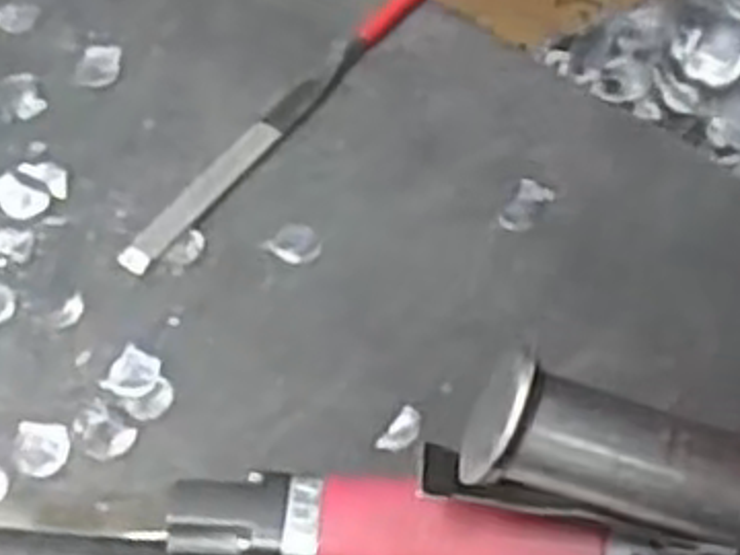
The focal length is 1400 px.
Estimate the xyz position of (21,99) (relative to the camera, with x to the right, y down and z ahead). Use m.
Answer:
(-0.116, -0.059, 0.477)

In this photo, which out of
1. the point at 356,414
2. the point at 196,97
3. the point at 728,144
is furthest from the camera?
the point at 728,144

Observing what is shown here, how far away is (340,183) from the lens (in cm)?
45.4

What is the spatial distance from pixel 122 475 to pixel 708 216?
0.197 m

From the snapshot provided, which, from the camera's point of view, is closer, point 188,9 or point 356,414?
point 356,414

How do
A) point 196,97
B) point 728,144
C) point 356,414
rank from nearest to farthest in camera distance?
point 356,414
point 196,97
point 728,144

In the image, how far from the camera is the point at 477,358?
0.411 metres

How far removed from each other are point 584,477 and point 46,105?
0.945ft

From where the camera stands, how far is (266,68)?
48.4cm

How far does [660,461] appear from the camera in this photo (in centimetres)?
24.2

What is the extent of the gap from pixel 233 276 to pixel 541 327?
96 millimetres

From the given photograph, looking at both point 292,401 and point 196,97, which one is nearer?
point 292,401

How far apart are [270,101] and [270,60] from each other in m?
0.018

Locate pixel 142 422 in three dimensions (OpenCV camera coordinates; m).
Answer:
(-0.065, 0.042, 0.401)

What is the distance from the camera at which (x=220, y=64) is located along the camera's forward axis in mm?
486

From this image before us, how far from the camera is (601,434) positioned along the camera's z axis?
0.793ft

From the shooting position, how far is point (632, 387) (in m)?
0.407

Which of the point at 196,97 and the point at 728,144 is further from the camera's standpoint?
the point at 728,144

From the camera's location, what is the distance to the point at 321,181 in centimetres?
45.5

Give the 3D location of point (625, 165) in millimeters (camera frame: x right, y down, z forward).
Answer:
(83, -36, 455)

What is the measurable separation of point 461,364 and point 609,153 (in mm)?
96

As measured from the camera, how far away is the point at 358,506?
35.5 centimetres

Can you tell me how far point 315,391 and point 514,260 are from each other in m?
0.076
